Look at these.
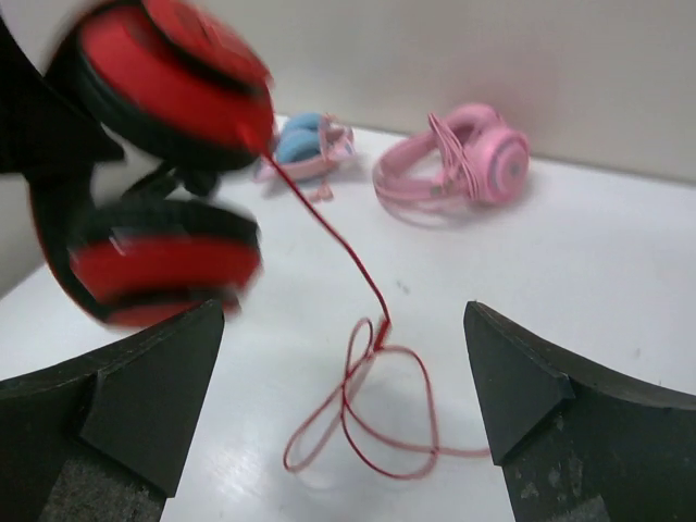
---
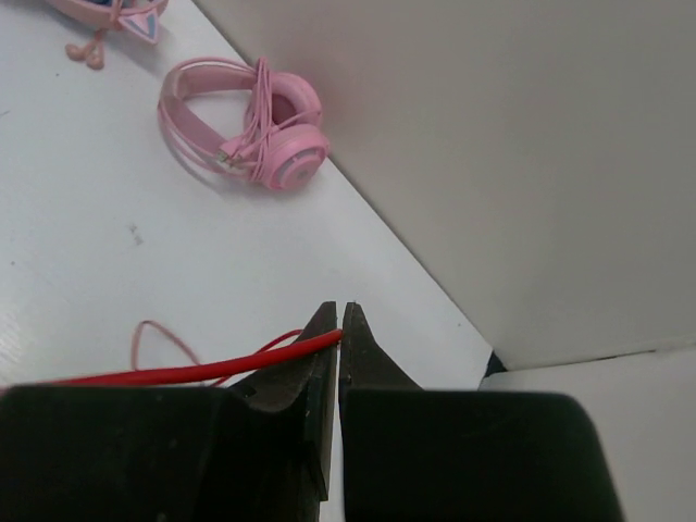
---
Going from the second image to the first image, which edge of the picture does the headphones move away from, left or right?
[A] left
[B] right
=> A
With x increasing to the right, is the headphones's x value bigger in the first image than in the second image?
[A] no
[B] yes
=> B
